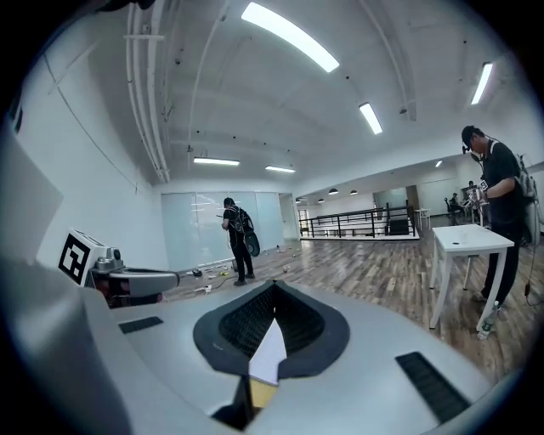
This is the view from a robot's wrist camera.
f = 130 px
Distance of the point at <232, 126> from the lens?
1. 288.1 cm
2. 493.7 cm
1.
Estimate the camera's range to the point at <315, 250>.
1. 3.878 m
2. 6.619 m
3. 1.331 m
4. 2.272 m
1.
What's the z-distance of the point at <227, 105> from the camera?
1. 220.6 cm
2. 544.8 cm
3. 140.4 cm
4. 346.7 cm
1.
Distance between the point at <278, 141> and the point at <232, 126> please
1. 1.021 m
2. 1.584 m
2.
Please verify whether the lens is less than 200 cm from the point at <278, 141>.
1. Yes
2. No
2.
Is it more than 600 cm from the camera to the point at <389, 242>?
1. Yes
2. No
2.
